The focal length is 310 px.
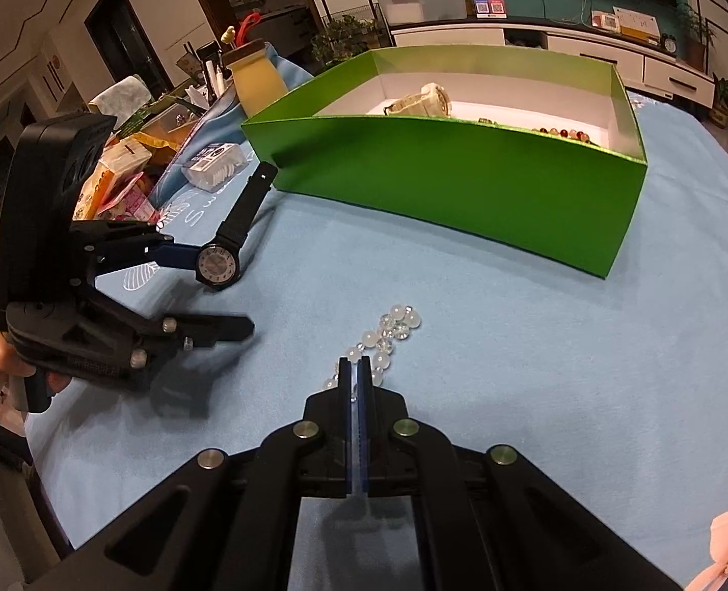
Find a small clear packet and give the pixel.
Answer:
[216,165]

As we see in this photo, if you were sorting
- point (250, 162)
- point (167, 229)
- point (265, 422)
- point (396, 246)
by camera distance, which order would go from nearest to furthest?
1. point (265, 422)
2. point (396, 246)
3. point (167, 229)
4. point (250, 162)

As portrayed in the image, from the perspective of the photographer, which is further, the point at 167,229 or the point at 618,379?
the point at 167,229

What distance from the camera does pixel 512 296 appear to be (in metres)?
0.15

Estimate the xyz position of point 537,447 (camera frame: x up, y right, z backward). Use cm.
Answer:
(-6.3, 7.1, -10.3)

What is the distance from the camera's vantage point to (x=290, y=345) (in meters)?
0.17

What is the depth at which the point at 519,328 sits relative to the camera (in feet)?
0.45

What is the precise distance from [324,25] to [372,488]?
2304 mm

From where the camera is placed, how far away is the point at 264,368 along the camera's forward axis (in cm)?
16.2

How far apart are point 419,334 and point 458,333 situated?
1.9cm

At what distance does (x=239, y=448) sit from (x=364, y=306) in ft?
0.33

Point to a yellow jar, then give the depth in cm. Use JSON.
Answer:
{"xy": [258, 85], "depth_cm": 33.1}

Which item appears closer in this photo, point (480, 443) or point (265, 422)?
point (480, 443)

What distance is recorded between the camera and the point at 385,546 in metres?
0.10

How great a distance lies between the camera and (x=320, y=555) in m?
0.10

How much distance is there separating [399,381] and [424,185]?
0.11 m

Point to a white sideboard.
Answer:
(555, 39)

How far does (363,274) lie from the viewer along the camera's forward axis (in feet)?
0.60

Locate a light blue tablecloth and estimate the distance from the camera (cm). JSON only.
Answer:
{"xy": [514, 337], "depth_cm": 13.5}

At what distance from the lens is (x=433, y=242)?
182 millimetres

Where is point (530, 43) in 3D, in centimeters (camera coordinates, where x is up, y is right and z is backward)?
(136.2, 92.5, -110.1)
